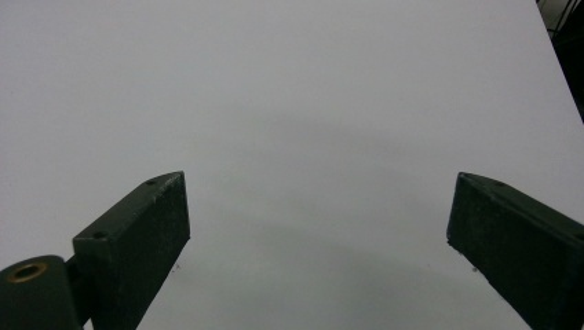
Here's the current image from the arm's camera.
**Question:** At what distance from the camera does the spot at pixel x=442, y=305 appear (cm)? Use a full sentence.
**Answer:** The distance between the lens and the spot at pixel x=442, y=305 is 11.6 cm.

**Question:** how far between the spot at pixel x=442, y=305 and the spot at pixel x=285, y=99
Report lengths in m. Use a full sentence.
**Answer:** The distance from the spot at pixel x=442, y=305 to the spot at pixel x=285, y=99 is 0.129 m.

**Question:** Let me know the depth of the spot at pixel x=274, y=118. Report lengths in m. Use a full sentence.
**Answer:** In camera coordinates, the spot at pixel x=274, y=118 has a depth of 0.169 m.

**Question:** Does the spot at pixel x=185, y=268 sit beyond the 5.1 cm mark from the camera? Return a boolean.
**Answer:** True

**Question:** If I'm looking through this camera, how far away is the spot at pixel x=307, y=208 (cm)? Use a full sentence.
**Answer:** The spot at pixel x=307, y=208 lies at roughly 13.8 cm from the camera.

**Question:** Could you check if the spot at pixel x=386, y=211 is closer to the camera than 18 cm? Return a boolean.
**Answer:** True

